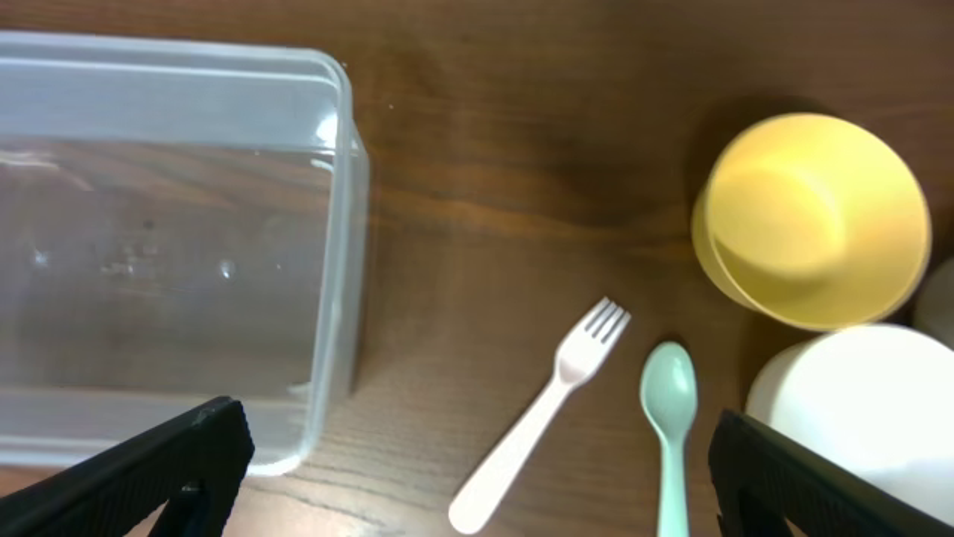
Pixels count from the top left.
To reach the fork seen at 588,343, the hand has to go right.
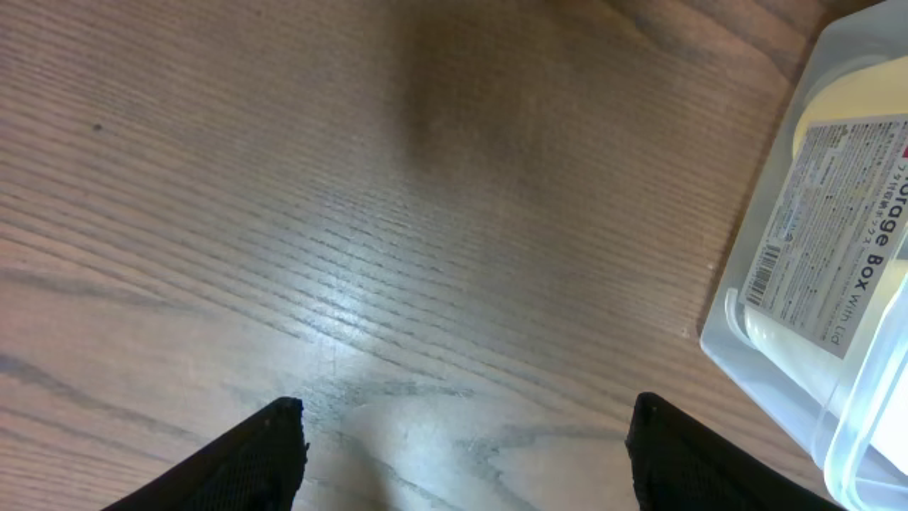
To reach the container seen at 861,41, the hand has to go right.
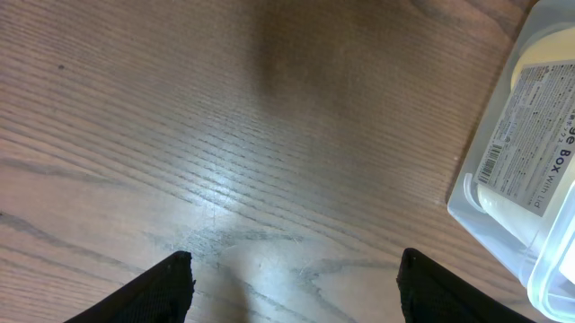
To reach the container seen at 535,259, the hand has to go right.
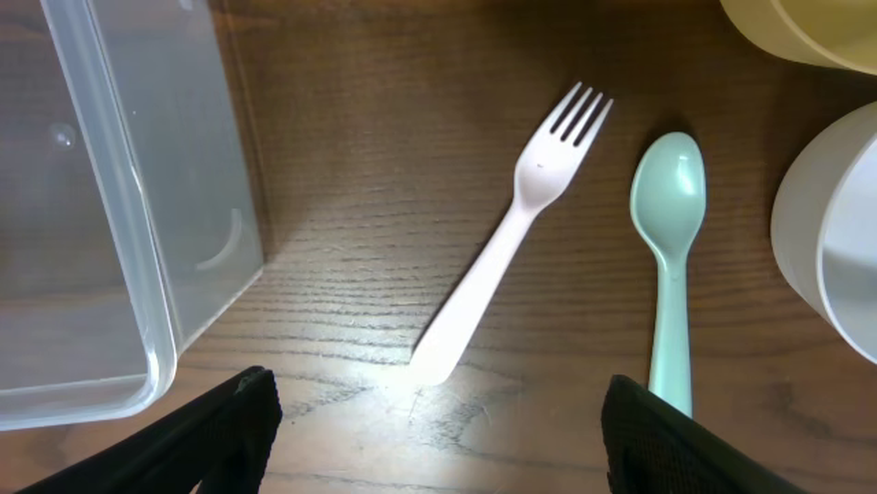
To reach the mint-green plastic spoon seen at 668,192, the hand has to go right.
